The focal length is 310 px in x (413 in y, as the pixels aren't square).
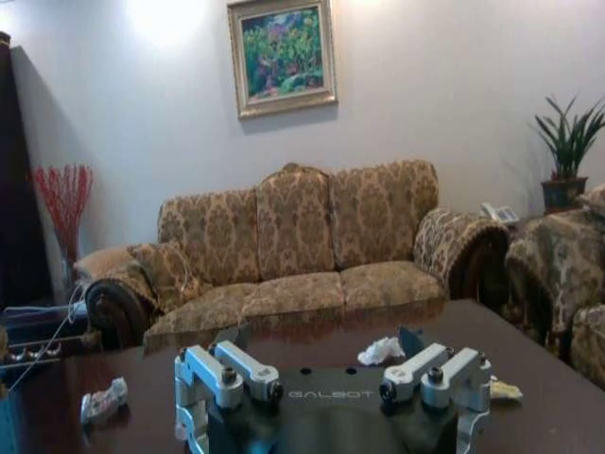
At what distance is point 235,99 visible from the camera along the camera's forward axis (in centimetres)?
242.5

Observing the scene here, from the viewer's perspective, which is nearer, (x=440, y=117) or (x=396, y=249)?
(x=396, y=249)

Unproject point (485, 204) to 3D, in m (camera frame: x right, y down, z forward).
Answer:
(1.314, -0.137, 2.232)

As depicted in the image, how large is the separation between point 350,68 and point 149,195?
178.9 centimetres

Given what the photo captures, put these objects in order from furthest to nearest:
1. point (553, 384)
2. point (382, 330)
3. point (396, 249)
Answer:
point (396, 249), point (382, 330), point (553, 384)

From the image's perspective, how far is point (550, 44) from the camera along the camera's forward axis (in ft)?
7.484

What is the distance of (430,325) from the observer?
1.014 meters

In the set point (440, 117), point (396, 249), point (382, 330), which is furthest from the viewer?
point (440, 117)

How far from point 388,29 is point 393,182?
3.030ft

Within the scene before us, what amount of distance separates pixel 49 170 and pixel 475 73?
3.320 metres

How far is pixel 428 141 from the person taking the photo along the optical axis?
2397 millimetres

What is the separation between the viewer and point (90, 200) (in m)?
2.542

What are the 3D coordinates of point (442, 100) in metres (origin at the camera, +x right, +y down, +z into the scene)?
(1.061, -0.748, 2.366)

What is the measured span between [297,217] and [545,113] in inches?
78.68

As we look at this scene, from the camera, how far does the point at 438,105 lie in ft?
7.776

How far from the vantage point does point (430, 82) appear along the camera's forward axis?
2.358 metres

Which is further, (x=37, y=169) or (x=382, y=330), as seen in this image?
(x=37, y=169)

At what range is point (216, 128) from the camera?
2.461 meters

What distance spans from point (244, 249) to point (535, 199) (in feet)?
7.455

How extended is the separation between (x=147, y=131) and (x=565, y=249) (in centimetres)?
272.3

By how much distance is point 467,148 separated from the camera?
7.831 ft

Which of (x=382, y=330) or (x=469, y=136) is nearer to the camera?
(x=382, y=330)

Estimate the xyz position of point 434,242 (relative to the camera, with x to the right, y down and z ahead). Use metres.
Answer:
(0.740, 0.054, 1.761)
